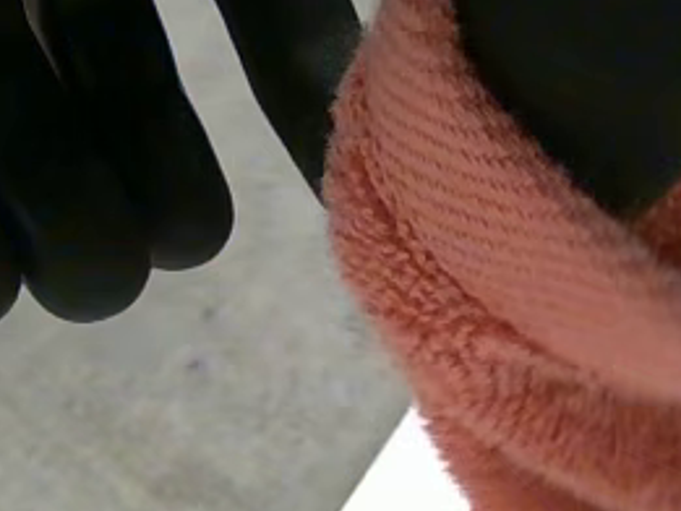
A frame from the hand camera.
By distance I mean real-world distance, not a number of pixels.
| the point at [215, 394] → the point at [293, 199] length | 0.163 m |
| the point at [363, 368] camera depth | 0.782 m |
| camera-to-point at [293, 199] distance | 0.783 m |
